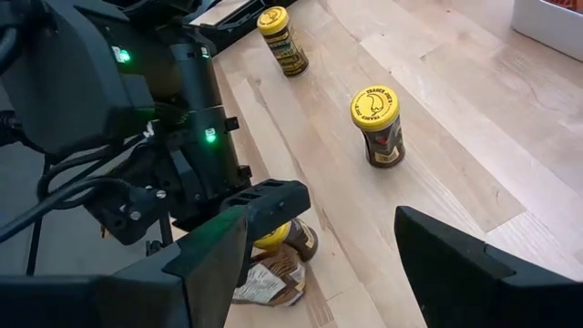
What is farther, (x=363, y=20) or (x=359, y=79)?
(x=363, y=20)

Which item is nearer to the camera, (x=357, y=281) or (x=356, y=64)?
(x=357, y=281)

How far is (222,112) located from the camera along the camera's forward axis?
229mm

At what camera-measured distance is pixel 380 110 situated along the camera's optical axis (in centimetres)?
29.5

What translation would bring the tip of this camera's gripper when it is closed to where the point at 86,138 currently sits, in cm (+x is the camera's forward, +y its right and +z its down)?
(3.1, -11.0, -3.1)

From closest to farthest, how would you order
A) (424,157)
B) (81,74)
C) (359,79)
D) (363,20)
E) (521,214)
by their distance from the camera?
(81,74)
(521,214)
(424,157)
(359,79)
(363,20)

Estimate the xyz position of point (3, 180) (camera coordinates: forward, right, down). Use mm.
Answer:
(2510, -2493, 137)

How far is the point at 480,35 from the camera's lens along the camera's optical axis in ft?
1.355

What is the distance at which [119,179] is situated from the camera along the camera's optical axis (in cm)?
18.4

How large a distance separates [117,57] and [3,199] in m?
3.204

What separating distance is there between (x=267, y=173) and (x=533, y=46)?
1.288 ft

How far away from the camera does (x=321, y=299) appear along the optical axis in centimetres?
33.6

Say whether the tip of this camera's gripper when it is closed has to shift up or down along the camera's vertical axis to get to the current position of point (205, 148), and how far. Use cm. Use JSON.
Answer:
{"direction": "up", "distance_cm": 3.1}

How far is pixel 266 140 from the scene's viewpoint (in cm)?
47.7

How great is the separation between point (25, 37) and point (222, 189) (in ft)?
0.444

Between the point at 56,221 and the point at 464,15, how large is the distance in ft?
8.309

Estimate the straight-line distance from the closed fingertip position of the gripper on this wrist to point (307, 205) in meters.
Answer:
0.096

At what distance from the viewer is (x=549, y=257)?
0.276 m

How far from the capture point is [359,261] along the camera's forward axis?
33.9 cm

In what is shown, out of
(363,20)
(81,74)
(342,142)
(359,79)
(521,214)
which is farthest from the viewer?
(363,20)

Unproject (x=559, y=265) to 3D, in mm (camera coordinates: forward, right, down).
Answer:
(270, 247, 93)

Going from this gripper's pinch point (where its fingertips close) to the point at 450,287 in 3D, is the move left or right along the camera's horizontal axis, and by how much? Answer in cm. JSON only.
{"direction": "right", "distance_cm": 2.9}

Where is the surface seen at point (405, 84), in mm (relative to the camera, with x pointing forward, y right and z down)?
(425, 164, -117)

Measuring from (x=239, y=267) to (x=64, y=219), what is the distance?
8.100 ft

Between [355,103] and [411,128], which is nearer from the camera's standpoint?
[355,103]

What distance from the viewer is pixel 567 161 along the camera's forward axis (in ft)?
1.002

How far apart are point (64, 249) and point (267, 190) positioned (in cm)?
224.6
